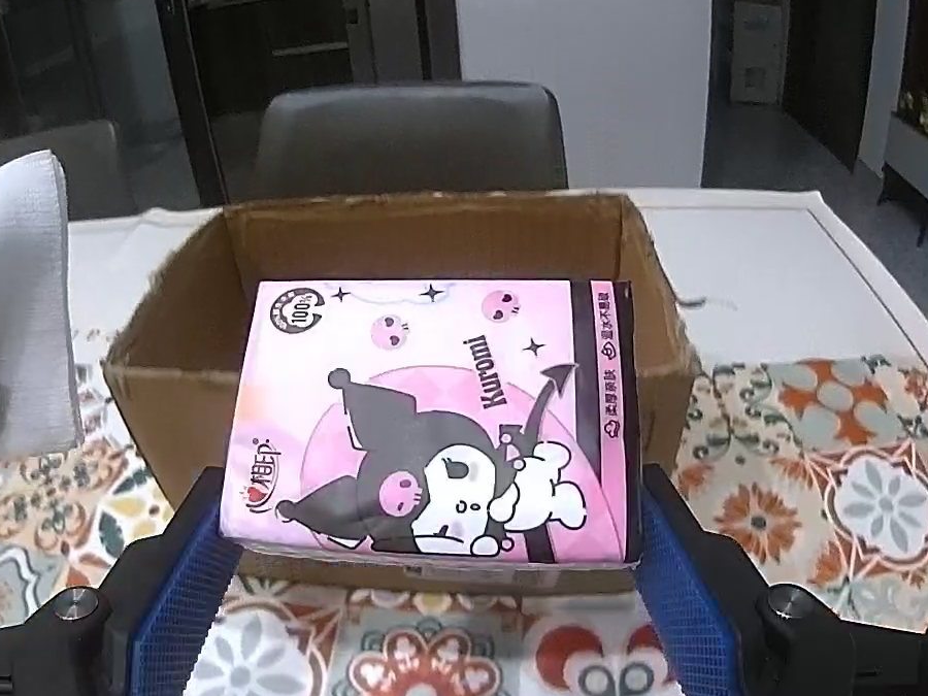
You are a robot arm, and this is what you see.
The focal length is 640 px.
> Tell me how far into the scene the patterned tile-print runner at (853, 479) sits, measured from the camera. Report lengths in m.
0.318 m
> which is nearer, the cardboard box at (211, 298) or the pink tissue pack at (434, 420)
The pink tissue pack
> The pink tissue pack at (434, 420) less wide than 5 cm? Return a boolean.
False
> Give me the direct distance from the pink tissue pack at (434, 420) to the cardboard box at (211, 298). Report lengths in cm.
26.9 cm
